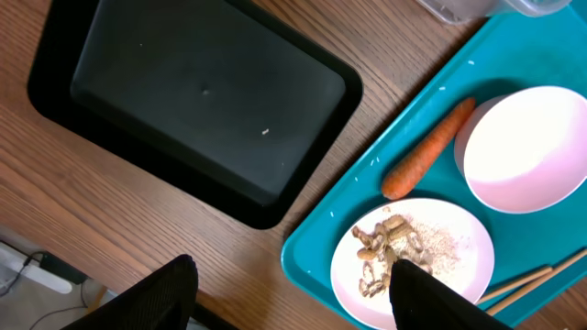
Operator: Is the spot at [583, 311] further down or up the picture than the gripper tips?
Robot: down
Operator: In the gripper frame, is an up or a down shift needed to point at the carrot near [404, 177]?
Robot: down
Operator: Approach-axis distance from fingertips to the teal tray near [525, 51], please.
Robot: 24 centimeters
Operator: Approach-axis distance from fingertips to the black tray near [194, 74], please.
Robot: 24 centimeters
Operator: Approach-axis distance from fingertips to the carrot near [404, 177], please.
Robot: 20 centimeters
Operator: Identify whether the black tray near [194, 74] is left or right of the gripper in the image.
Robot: left
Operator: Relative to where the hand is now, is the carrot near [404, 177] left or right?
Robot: right
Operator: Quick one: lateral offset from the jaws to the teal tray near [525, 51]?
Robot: 22 centimeters to the right
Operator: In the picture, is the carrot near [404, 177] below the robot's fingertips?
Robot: no
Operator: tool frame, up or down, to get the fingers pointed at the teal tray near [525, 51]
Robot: up
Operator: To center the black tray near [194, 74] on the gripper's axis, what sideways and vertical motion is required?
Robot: 10 centimeters to the left and 2 centimeters up
